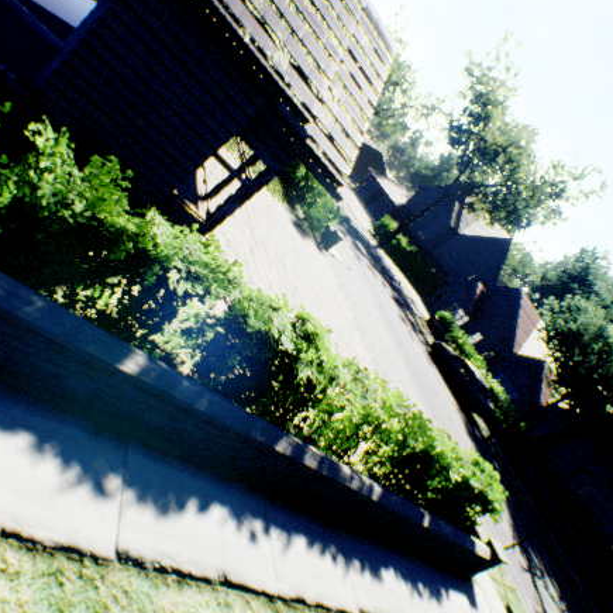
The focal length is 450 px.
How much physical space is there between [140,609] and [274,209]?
14.6m

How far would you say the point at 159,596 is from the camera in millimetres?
4117

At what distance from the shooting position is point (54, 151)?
138 inches

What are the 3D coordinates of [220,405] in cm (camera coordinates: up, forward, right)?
(-111, 521, -100)

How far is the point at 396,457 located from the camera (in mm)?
8040

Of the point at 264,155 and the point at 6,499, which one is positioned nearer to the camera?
the point at 6,499

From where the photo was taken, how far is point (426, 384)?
68.6ft

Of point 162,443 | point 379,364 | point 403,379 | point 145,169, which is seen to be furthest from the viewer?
point 403,379

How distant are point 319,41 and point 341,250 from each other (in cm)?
1757

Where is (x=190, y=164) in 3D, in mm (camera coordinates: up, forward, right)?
(2044, 6209, -1654)

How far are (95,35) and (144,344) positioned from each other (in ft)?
12.0

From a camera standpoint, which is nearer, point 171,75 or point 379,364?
point 171,75

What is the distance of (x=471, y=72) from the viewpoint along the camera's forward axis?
138 feet

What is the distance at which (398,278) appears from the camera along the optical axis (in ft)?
130

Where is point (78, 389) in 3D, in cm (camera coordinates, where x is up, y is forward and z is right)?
(-81, 441, -227)

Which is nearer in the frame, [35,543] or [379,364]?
[35,543]

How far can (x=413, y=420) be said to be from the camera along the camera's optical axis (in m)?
8.16

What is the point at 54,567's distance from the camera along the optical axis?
350cm

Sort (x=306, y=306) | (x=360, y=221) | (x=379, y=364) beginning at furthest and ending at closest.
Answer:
1. (x=360, y=221)
2. (x=379, y=364)
3. (x=306, y=306)

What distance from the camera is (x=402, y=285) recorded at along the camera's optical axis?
39016 millimetres

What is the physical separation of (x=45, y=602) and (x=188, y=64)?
18.3 feet

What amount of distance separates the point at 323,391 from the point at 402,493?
392cm

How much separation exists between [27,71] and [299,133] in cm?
564
